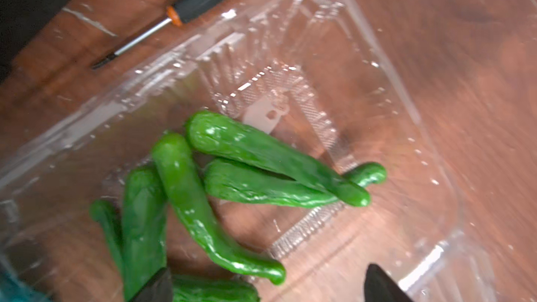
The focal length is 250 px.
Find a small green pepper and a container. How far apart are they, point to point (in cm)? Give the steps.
Small green pepper: pixel (227, 253), depth ~ 13.5 cm
Container: pixel (287, 65), depth ~ 16.2 cm
Gap across the image ~ 10.5 cm
Depth gap = 16.2 - 13.5 = 2.7 cm
Total distance = sqrt(gap across the image**2 + depth gap**2) = sqrt(10.5**2 + 2.7**2) = 10.8 cm
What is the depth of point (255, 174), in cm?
14.0
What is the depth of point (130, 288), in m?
0.121
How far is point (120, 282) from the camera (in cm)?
14.5
